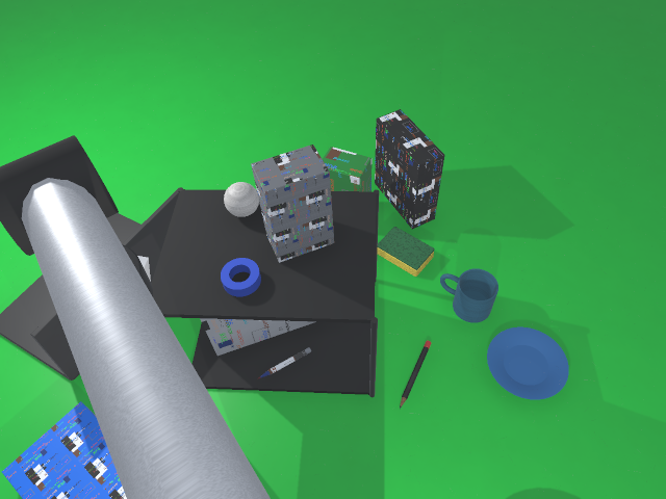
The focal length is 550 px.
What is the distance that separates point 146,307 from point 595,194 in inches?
46.54

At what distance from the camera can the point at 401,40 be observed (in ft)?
5.492

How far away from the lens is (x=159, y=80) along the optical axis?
160.3 centimetres

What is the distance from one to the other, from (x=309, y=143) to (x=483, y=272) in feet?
1.925

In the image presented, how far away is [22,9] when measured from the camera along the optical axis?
1.886 m

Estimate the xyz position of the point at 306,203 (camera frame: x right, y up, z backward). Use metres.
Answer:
(-0.037, 0.065, -0.772)

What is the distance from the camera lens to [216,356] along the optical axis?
41.09 inches

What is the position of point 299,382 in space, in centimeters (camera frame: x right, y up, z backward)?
(-6.2, -24.2, -100.4)

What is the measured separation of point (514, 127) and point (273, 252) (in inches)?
33.30

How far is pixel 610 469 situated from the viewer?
0.898 meters

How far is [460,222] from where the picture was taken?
4.026 ft

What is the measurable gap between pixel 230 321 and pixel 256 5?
1279 millimetres

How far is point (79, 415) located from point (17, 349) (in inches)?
10.10

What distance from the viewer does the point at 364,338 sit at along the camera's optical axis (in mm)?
1053

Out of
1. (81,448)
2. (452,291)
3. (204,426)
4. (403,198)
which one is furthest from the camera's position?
(403,198)

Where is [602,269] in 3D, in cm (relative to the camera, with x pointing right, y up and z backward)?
(55.5, -4.2, -113.5)

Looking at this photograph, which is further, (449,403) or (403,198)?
(403,198)

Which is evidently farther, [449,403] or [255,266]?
[449,403]

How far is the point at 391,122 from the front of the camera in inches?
45.16

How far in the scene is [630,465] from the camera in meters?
0.900

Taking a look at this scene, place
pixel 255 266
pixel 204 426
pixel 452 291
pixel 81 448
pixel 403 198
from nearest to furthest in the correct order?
pixel 204 426
pixel 255 266
pixel 81 448
pixel 452 291
pixel 403 198

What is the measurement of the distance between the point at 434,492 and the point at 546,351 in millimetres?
335

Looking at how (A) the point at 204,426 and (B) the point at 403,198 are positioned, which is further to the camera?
(B) the point at 403,198
